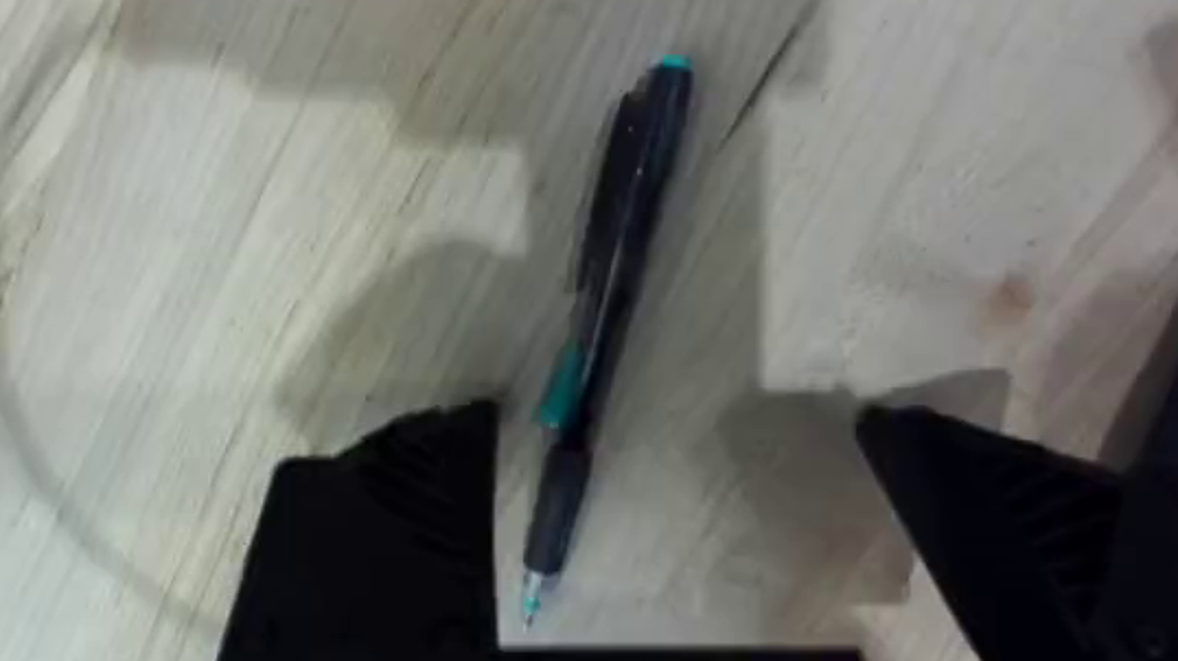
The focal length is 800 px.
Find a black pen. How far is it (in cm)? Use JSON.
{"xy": [649, 119], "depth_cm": 17.8}
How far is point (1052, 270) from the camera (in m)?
0.20
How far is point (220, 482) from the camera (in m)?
0.21
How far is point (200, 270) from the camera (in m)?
0.19
